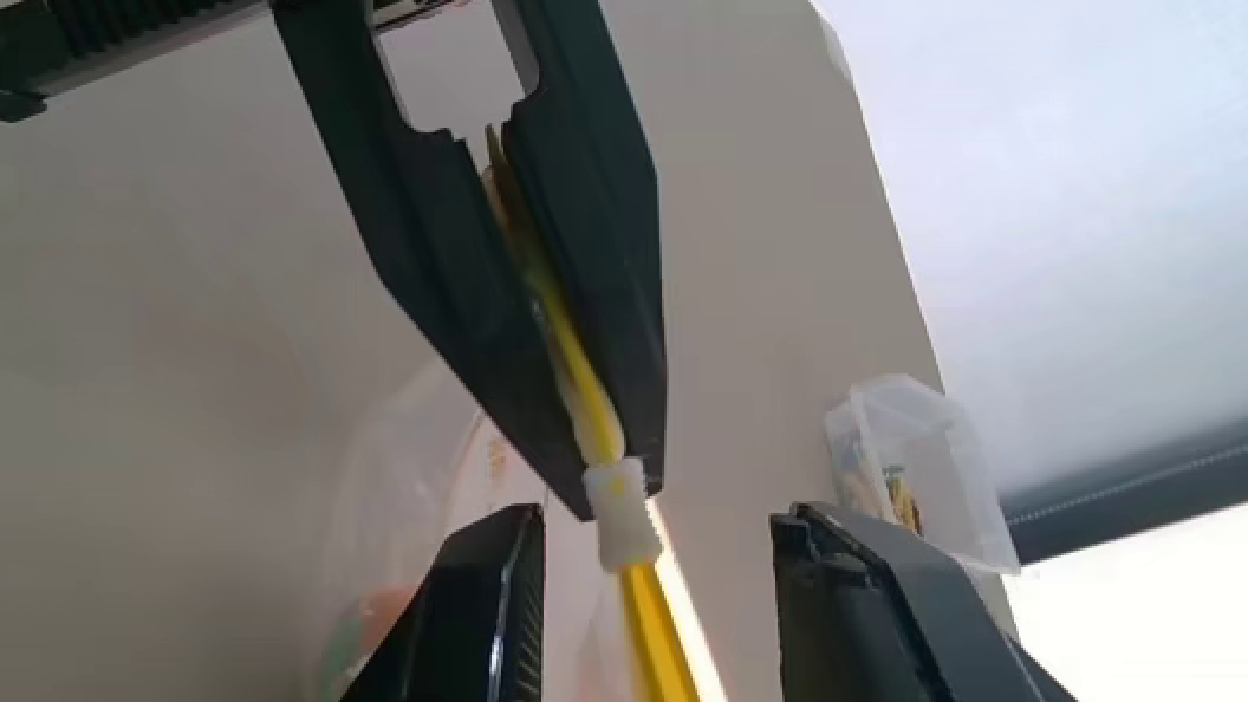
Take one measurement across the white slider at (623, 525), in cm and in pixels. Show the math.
Real size: about 1.2 cm
Edges: (608, 464), (634, 564)
Apparent size = sqrt((634 - 608)^2 + (564 - 464)^2) = 103 px
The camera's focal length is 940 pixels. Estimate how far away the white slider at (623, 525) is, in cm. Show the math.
Depth = focal length * real size / apparent size = 940 * 1.2 / 103 = 11.0 cm
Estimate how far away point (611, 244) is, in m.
0.11
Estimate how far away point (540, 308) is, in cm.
10.9
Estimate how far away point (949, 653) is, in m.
0.07
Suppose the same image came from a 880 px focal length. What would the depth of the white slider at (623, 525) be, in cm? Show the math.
Depth = focal length * real size / apparent size = 880 * 1.2 / 103 = 10.3 cm
